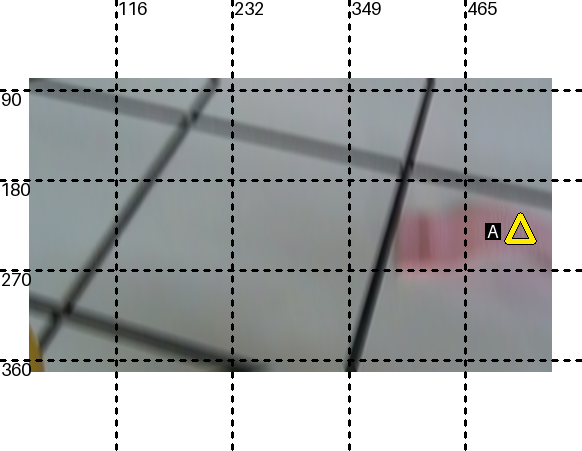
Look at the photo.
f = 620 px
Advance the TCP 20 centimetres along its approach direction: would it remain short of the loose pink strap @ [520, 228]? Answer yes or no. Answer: No.
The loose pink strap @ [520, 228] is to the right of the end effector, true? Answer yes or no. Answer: Yes.
